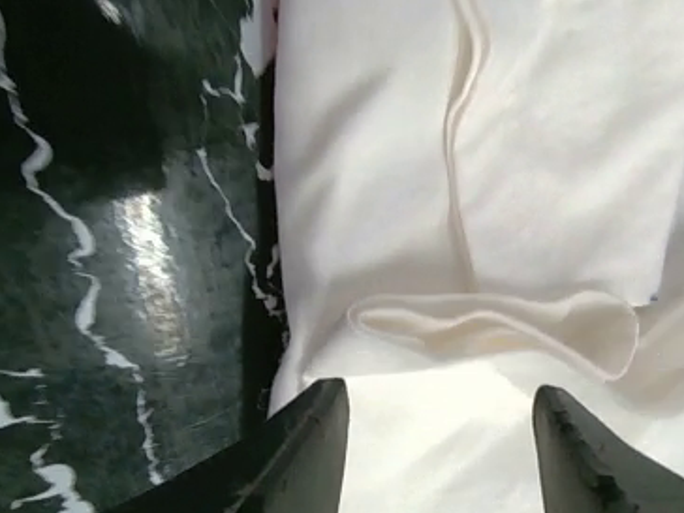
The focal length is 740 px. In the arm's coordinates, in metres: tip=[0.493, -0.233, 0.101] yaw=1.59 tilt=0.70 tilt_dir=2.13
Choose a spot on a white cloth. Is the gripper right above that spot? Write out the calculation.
White cloth: pixel (549, 59)
Going straight down, the gripper lands at: (301, 271)
Gap right in the picture ~ 0.082 m
Gap up in the picture ~ 0.045 m
Picture right, in the arm's axes = (cos(yaw), sin(yaw)) = (cos(1.59), sin(1.59)) = (-0.019, 1.000)
Picture up, in the arm's axes = (-sin(yaw), cos(yaw)) = (-1.000, -0.019)
Move = gap right * picture right + gap up * picture up = 0.082 * (-0.019, 1.000) + 0.045 * (-1.000, -0.019) = (-0.047, 0.081) m
Goal = tip + move = (0.493, -0.233) + (-0.047, 0.081) = (0.446, -0.152) m
Length of the move = sqrt((-0.047)**2 + 0.081**2) = 0.094 m
Lined up (within 0.02 m)? 0.094 >= 0.02, so no
